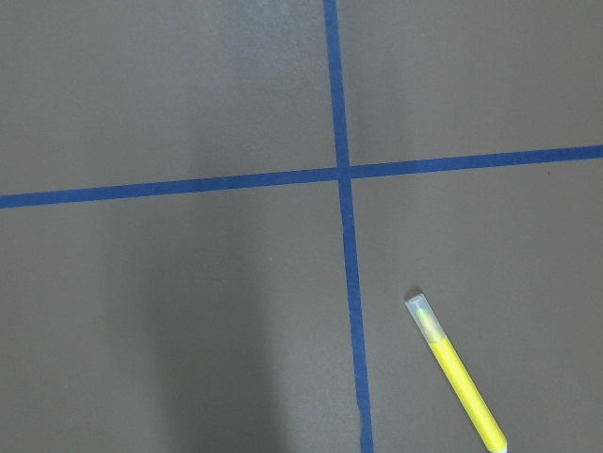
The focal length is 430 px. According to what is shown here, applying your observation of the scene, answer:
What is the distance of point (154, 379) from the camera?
1.148 feet

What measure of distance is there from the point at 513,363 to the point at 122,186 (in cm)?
34.6

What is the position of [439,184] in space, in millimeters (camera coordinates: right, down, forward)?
(111, -33, 350)

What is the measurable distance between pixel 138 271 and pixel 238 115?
0.491 ft

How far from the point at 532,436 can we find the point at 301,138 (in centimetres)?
30.3

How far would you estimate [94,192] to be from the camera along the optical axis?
353mm

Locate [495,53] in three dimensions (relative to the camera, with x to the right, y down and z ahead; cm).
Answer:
(15.7, -13.9, 35.1)

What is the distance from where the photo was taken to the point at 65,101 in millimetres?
355

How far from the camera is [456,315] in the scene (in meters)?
0.35

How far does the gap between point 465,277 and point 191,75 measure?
276 millimetres

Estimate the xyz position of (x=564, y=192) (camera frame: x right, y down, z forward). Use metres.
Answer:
(0.212, -0.026, 0.349)

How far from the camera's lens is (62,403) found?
0.35 meters

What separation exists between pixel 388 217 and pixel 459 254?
0.210ft

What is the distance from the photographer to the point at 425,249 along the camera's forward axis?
35.0cm

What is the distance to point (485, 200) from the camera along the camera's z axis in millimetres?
350

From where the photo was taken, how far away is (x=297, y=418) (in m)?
0.35

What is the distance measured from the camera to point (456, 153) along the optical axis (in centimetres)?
35.0

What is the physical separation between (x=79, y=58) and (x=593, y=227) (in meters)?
0.44
